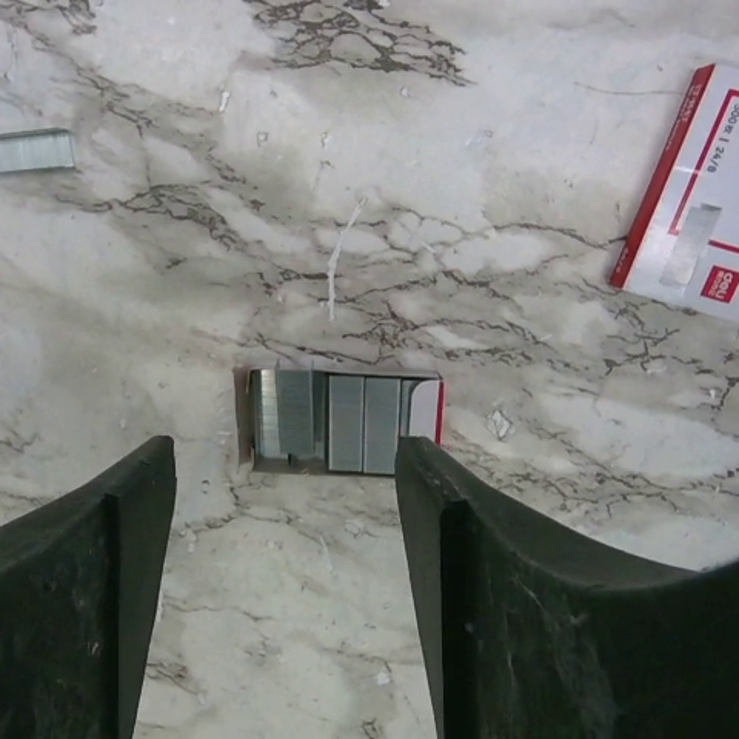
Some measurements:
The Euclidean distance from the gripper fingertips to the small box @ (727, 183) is 154 mm.
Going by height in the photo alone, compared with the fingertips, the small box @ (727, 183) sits higher.
